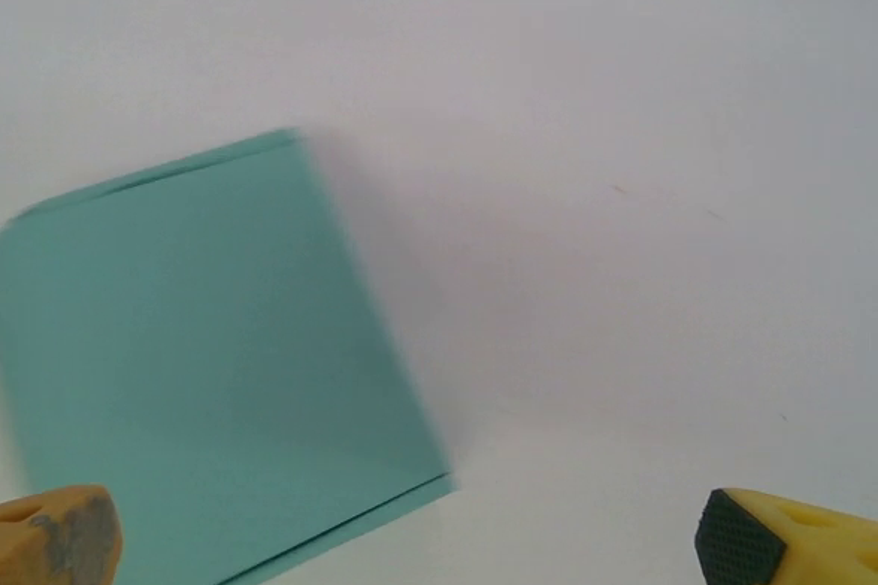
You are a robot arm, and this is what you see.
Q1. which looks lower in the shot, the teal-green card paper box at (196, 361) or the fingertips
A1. The fingertips are lower in the shot.

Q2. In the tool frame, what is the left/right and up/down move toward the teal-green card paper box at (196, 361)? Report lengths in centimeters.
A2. It's 8.7 cm left and 5.4 cm down in the gripper's frame.

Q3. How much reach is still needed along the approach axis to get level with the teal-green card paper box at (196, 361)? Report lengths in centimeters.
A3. 13.6 cm ahead.

